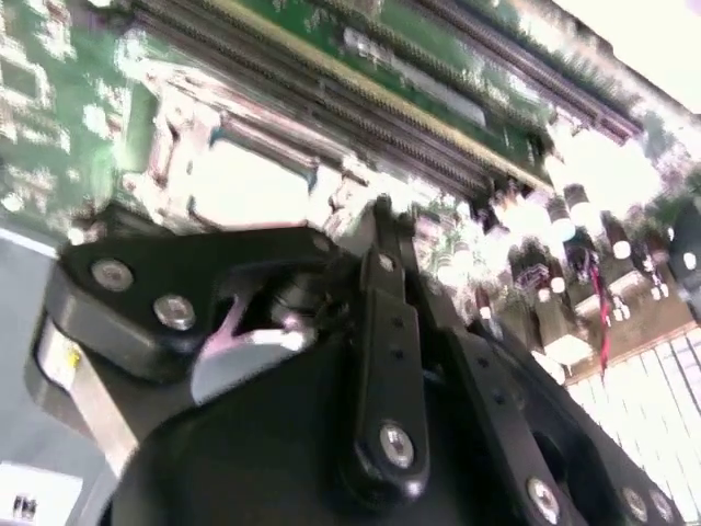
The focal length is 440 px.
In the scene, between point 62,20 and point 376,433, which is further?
point 62,20

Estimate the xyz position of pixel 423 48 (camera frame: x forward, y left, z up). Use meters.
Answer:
(0.133, -0.023, 0.065)

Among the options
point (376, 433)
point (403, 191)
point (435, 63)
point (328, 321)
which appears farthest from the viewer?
point (403, 191)

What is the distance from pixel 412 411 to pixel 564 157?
0.405ft

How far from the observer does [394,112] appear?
0.487 ft

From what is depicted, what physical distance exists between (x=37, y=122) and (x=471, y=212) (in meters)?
0.175

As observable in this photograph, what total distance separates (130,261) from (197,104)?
0.306 feet

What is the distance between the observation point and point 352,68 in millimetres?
109

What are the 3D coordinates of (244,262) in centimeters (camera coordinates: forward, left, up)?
(9.2, 2.2, 0.0)

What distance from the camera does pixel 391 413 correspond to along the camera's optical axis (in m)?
0.067

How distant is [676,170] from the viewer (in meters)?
0.153

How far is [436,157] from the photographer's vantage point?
6.25 inches

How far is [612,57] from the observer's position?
0.414 ft

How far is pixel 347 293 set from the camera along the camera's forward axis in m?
0.111

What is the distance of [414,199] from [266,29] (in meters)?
0.092

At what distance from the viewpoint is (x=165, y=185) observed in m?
0.179

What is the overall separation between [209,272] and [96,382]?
27 millimetres

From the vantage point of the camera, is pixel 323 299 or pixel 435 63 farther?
pixel 435 63

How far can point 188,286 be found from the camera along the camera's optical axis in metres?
0.079

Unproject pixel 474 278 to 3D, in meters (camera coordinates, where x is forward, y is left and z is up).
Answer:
(0.206, -0.060, -0.009)

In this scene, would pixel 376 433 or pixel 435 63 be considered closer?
pixel 376 433

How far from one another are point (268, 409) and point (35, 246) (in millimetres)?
212

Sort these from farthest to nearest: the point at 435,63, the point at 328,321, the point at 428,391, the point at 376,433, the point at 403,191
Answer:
the point at 403,191
the point at 435,63
the point at 328,321
the point at 428,391
the point at 376,433
